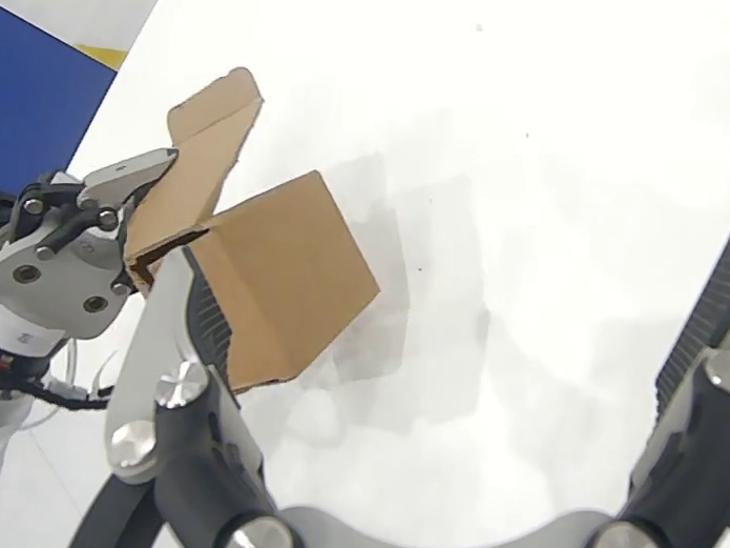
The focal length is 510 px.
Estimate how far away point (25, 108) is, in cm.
122.0
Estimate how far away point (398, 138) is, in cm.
37.8
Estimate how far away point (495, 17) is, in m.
0.373
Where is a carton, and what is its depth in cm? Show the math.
Pixel: (288, 275)
Endpoints: (178, 156), (316, 357)
Span in the image = √((316 − 178)² + (357 − 156)²) = 244 px
Real span ≈ 13.0 cm
Distance = focal length × real span ÷ span in the image = 510 × 13.0 ÷ 244 = 27.2 cm
